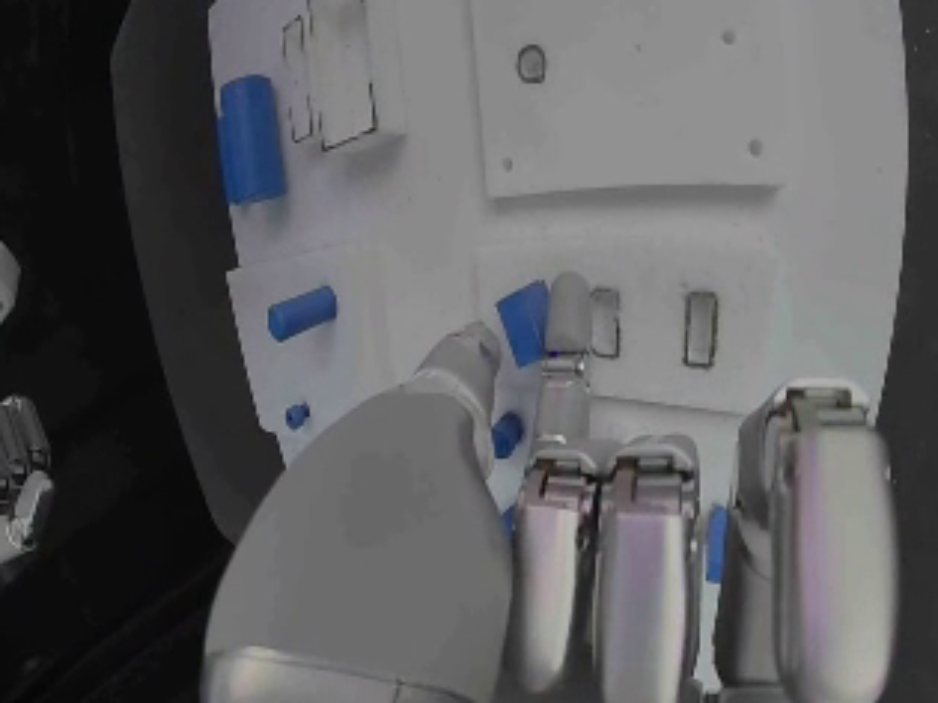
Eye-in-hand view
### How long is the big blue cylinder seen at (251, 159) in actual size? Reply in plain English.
around 5.9 centimeters

